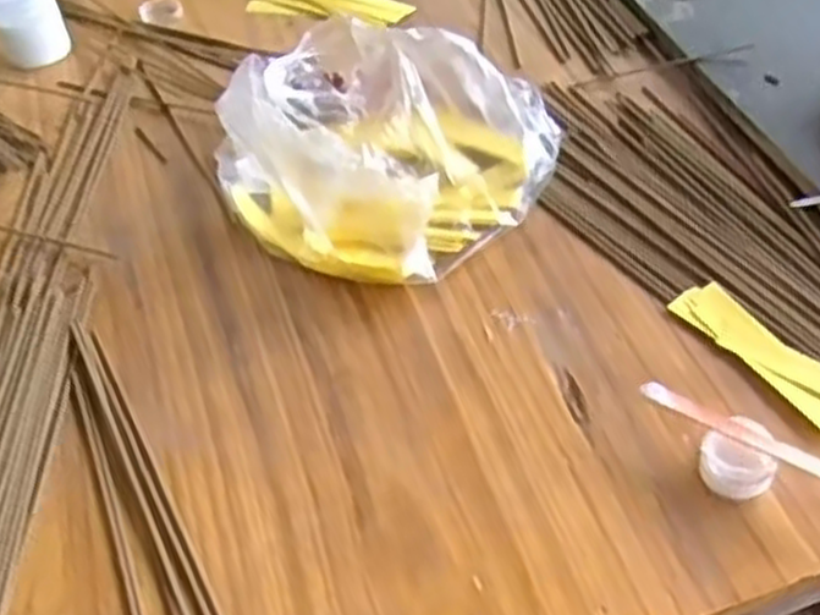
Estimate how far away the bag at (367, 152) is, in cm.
67.6
